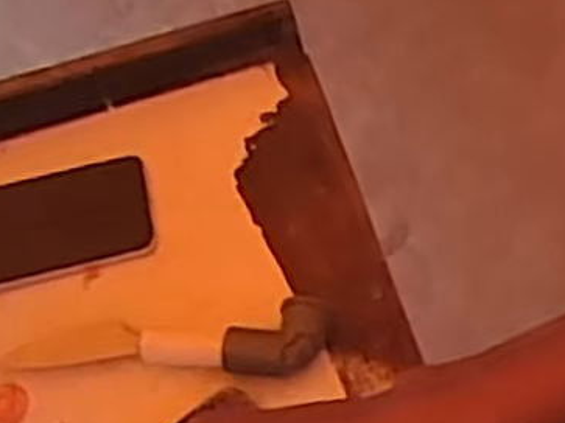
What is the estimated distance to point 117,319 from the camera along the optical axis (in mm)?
735

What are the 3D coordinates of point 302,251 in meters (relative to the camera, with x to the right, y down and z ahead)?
(0.013, 0.025, 0.748)

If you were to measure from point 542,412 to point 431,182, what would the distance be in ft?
3.978

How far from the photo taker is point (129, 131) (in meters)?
0.815

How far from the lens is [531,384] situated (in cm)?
41.8

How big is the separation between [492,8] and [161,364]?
1.188 metres

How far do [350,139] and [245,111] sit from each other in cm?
85.1

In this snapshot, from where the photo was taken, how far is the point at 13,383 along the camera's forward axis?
73.1cm

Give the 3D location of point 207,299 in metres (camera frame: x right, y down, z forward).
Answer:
(-0.045, 0.054, 0.730)

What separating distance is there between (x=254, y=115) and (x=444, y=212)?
815 mm

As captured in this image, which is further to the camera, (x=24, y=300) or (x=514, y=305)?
(x=514, y=305)

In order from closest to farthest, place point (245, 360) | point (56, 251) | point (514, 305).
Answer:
point (245, 360) → point (56, 251) → point (514, 305)

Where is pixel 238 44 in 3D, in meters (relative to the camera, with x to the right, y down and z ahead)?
(-0.028, -0.115, 0.826)

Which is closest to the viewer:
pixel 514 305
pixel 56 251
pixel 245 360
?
pixel 245 360

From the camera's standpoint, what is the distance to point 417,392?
0.425 metres

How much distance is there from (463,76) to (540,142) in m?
0.155

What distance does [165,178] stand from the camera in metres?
0.794

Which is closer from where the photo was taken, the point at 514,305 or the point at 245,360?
the point at 245,360

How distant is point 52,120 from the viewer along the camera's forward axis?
0.835 m

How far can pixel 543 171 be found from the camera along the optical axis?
1634 millimetres

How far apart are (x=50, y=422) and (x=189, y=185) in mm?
178

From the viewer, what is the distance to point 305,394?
693 millimetres

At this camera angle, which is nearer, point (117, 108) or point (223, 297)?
point (223, 297)
